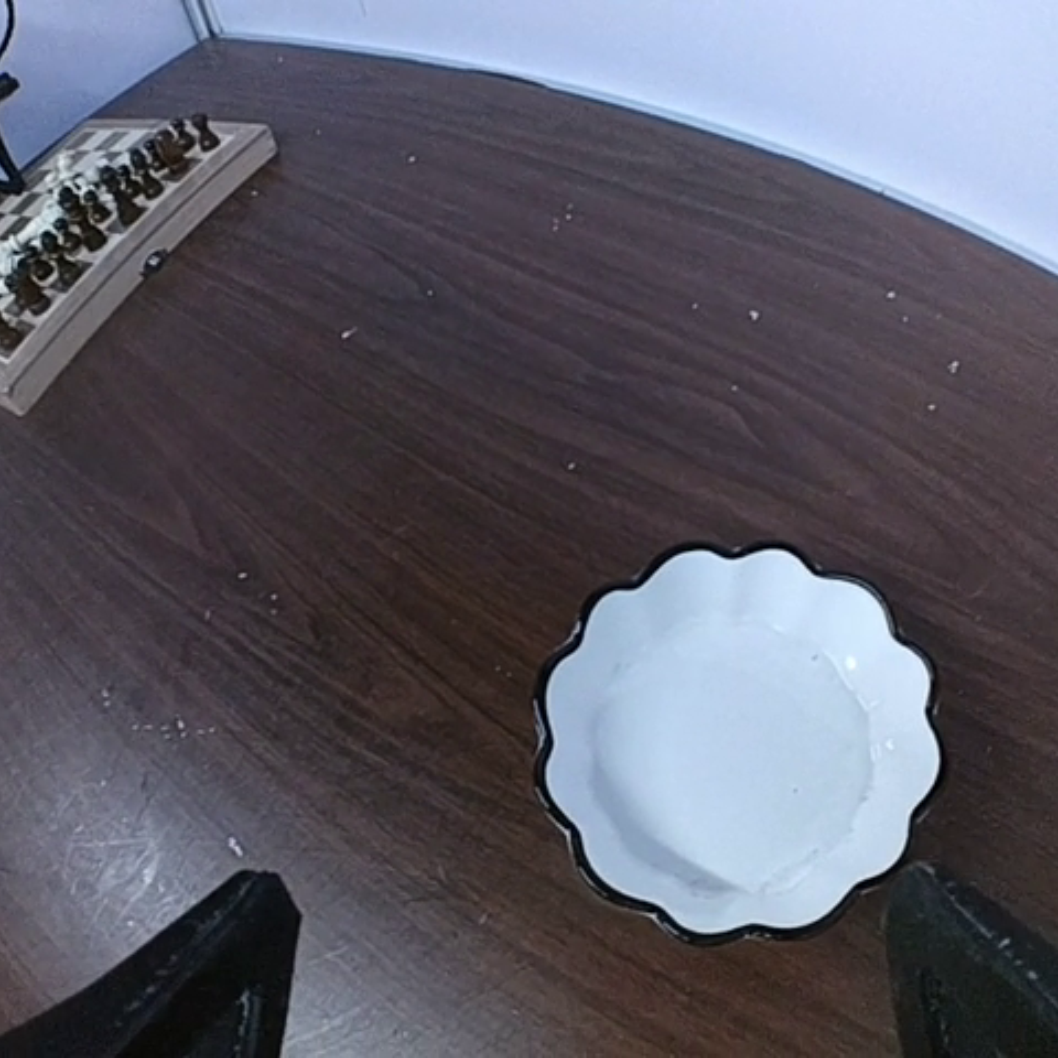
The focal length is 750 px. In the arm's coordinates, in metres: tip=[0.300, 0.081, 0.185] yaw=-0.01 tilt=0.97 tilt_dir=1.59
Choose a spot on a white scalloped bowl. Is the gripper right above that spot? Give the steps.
White scalloped bowl: at (741, 750)
Spot straight below the gripper: (612, 934)
Offset right in the picture ≈ 0.049 m
Offset up in the picture ≈ 0.066 m
Picture right, in the arm's axes = (cos(yaw), sin(yaw)) = (cos(-0.01), sin(-0.01)) = (1.000, -0.010)
Picture up, in the arm's axes = (-sin(yaw), cos(yaw)) = (0.010, 1.000)
Move = offset right × picture right + offset up × picture up = 0.049 × (1.000, -0.010) + 0.066 × (0.010, 1.000) = (0.050, 0.066) m
Target = tip + move = (0.300, 0.081) + (0.050, 0.066) = (0.350, 0.147) m
Length of the move = √(0.050² + 0.066²) = 0.083 m
Lined up (within 0.02 m)? 0.083 ≥ 0.02, so no
